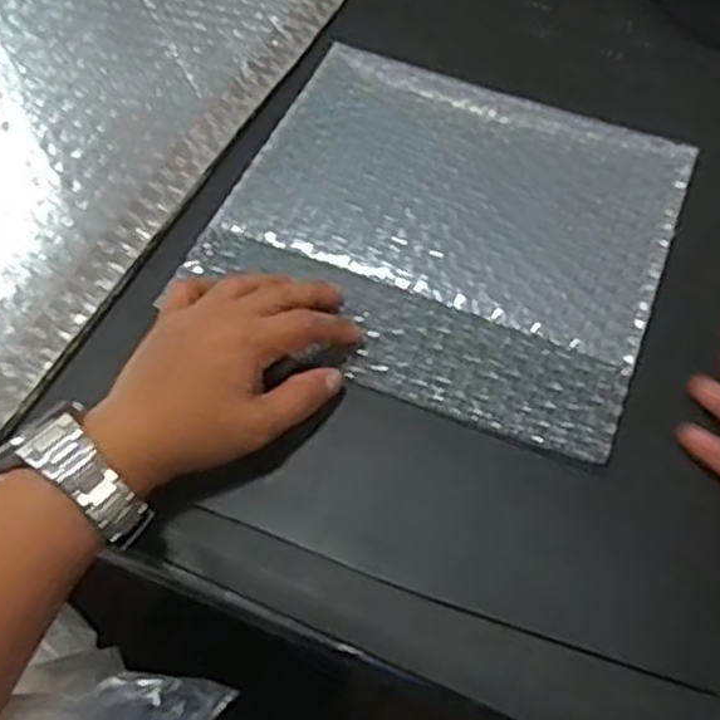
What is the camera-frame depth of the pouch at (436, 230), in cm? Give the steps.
Opposite edges: (230, 189), (652, 313)
Actual size across the view ≈ 25.8 cm
Size in pixels = √((652 − 230)² + (313 − 189)²) = 440 px
Focal length ≈ 860 px
Distance = focal length × actual size ÷ size in pixels = 860 × 25.8 ÷ 440 = 50.4 cm
